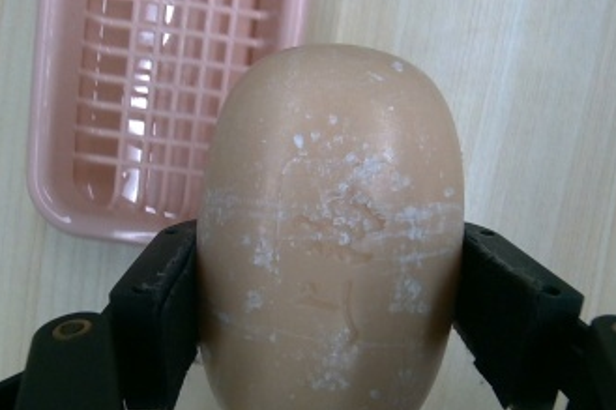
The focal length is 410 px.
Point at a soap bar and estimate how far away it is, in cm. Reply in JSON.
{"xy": [330, 227], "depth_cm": 7.2}
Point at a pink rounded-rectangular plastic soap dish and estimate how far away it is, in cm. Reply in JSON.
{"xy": [143, 58], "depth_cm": 15.5}
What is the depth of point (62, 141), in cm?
14.3
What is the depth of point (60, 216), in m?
0.14
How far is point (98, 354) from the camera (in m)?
0.06
